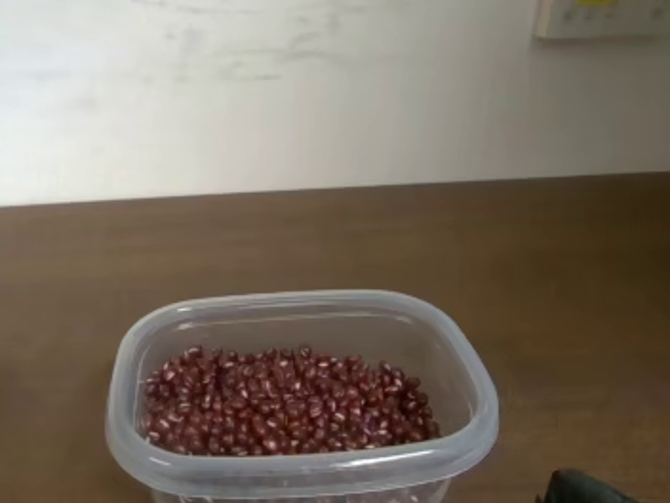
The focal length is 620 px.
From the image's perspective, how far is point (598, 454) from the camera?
1.109ft

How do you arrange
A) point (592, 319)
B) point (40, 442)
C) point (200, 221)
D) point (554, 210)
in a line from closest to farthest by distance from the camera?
point (40, 442)
point (592, 319)
point (200, 221)
point (554, 210)

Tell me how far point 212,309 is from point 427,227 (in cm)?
30.6

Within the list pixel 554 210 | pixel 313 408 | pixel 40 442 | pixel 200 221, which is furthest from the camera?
pixel 554 210

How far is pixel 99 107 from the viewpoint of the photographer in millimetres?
555

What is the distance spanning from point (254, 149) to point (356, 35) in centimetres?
14.2

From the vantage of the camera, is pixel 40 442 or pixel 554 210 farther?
pixel 554 210

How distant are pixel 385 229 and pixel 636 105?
0.311 metres

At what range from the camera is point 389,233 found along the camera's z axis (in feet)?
1.830

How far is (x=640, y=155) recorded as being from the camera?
0.707 meters

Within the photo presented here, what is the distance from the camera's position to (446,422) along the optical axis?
0.293m

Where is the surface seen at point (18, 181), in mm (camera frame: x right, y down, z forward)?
(-309, -69, 569)

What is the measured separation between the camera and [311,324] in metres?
0.319

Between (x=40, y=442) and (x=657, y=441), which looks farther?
(x=657, y=441)

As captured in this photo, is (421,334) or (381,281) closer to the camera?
(421,334)

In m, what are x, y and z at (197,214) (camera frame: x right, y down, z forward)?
(-0.132, -0.035, 0.578)

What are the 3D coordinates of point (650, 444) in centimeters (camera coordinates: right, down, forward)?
(16.5, 10.3, 34.8)

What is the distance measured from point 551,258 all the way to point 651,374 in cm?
14.8

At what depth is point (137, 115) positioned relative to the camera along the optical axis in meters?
0.567

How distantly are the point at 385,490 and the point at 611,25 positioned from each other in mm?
550

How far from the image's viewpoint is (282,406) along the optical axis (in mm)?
279

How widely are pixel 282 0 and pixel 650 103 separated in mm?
393

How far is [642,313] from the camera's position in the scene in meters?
0.465
